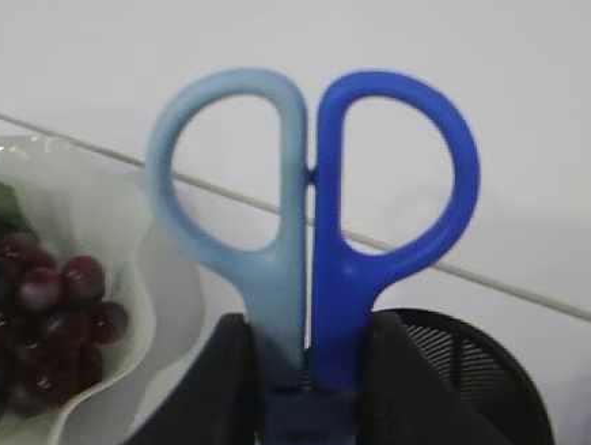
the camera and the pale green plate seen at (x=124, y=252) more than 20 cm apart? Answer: Yes
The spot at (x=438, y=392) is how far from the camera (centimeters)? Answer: 9.0
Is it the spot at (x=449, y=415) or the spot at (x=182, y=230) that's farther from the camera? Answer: spot at (x=182, y=230)
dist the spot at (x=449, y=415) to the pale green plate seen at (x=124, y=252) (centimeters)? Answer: 26.1
